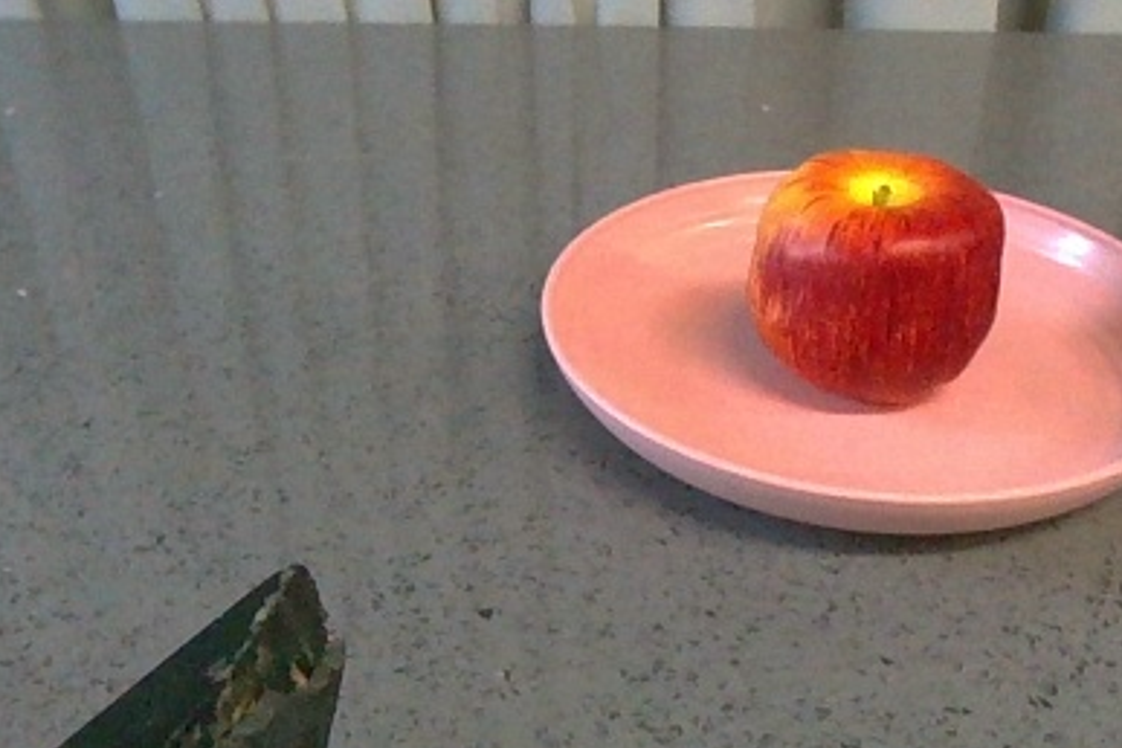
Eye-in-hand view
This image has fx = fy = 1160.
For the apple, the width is 6.6 cm.
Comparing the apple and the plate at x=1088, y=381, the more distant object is the plate.
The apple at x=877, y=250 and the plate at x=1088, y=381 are 9.5 cm apart.
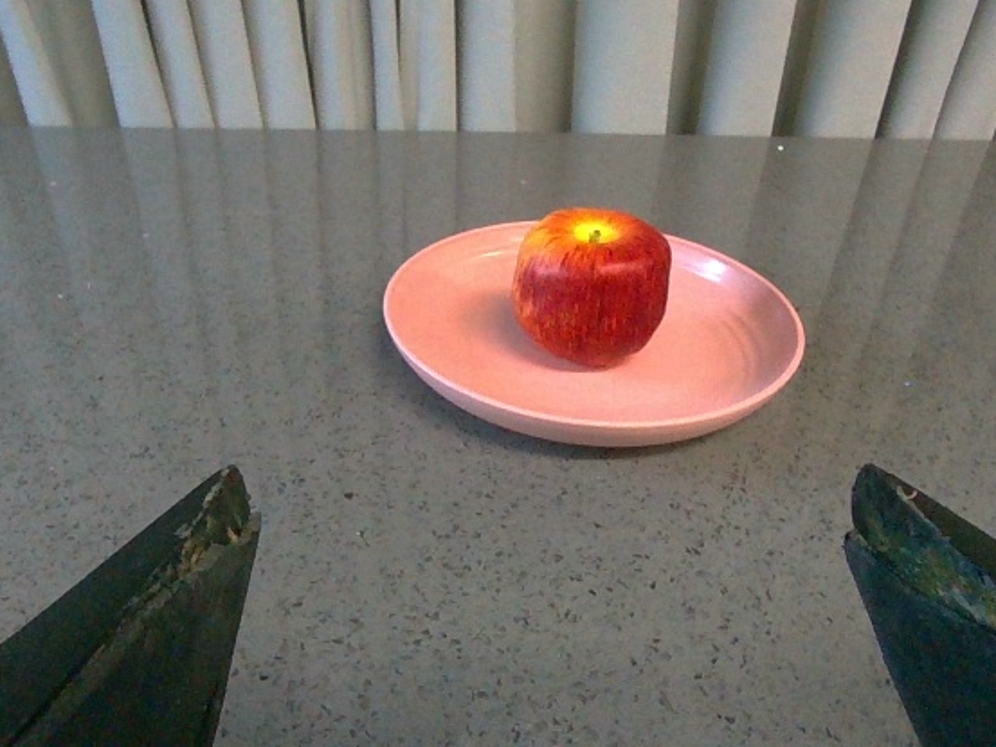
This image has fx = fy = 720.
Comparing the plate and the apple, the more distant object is the plate.
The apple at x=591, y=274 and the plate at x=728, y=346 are 9.7 cm apart.
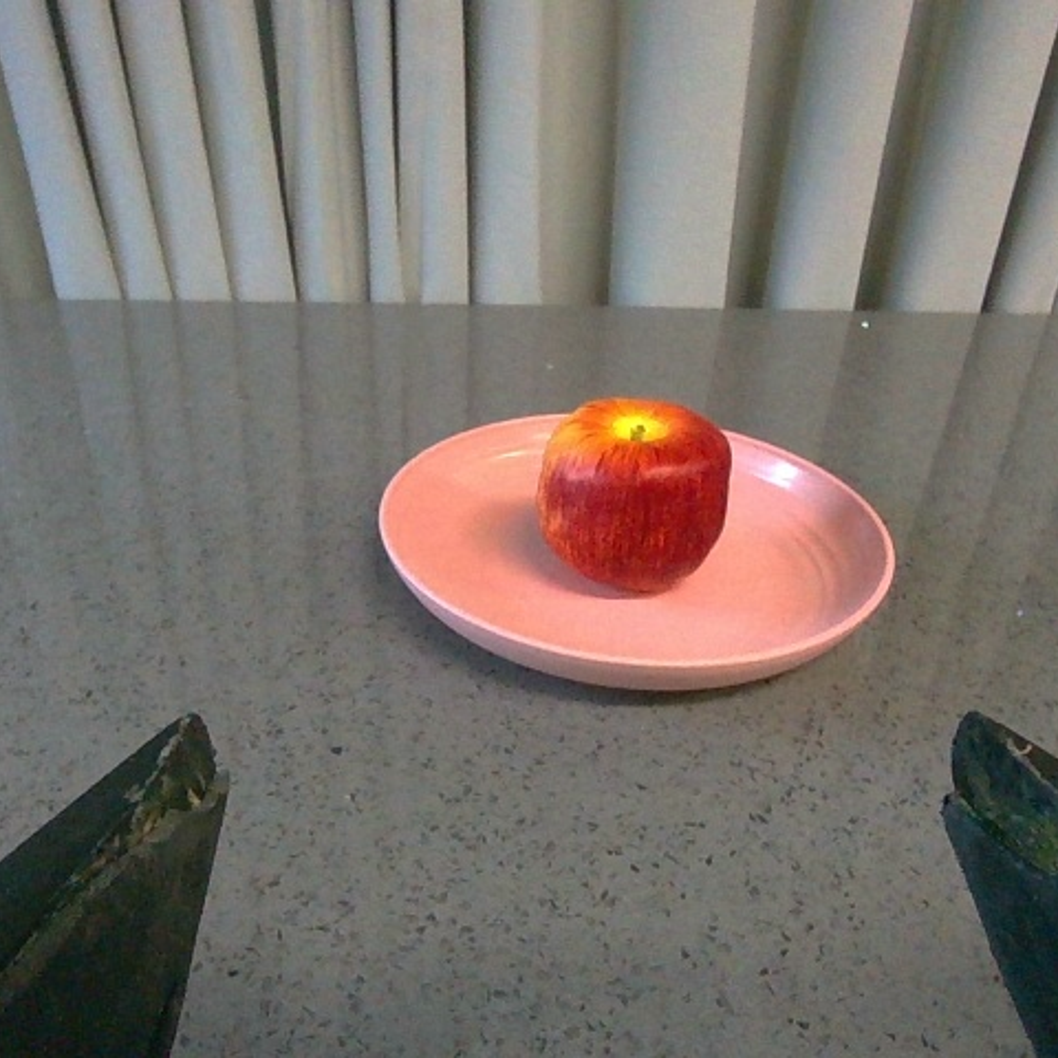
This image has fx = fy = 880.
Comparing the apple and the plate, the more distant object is the plate.
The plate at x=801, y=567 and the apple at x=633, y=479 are 9.7 cm apart.
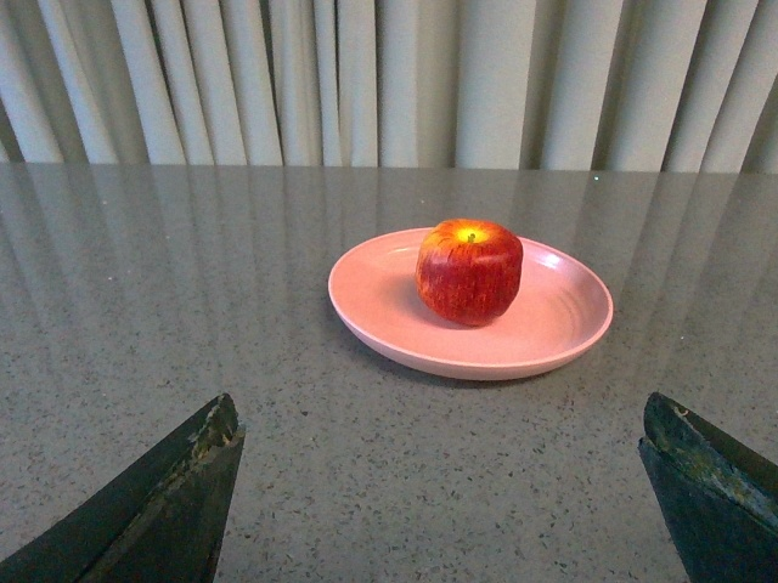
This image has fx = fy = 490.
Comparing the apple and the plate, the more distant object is the plate.
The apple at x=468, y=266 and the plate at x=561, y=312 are 9.6 cm apart.
